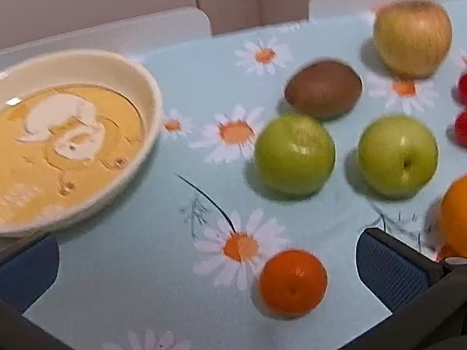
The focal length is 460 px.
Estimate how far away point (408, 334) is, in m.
0.067
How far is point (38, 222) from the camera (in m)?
0.264
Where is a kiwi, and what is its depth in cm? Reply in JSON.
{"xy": [323, 88], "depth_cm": 33.4}
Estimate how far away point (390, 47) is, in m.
0.360
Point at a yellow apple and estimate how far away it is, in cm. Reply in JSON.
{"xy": [412, 38], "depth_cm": 34.4}
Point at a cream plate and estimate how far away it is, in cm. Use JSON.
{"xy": [150, 85], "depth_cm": 35.0}
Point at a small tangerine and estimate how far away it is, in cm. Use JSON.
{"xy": [292, 284], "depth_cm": 22.6}
